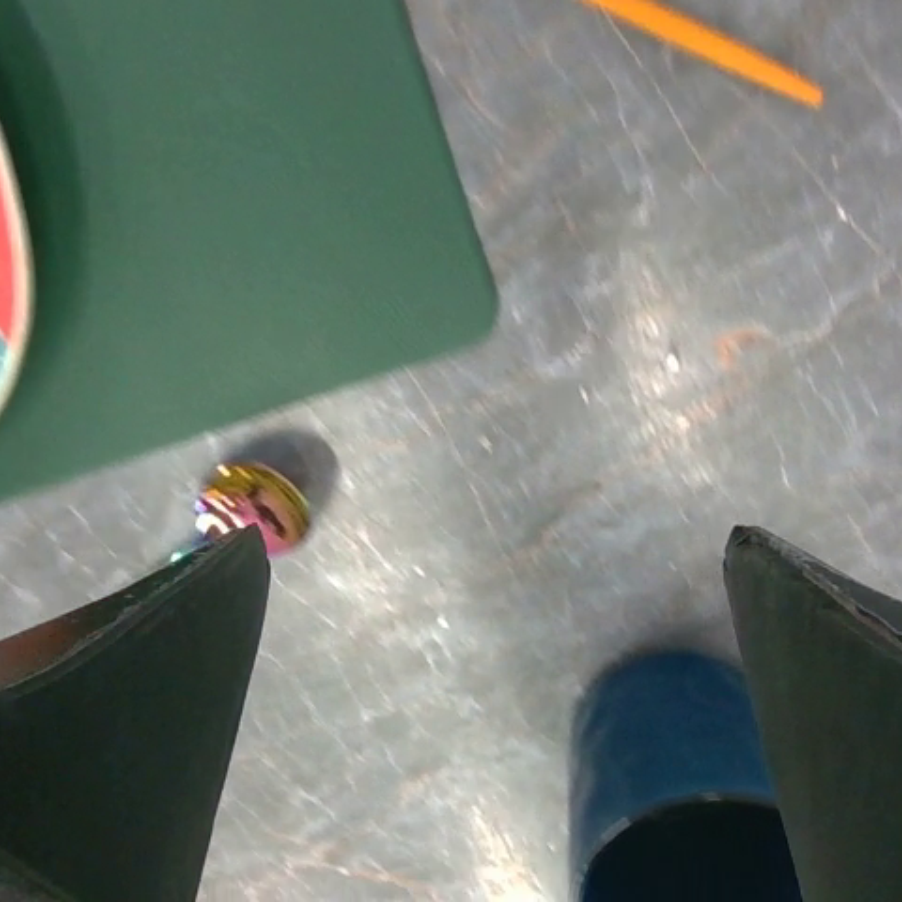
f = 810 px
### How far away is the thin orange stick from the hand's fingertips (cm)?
18.6 centimeters.

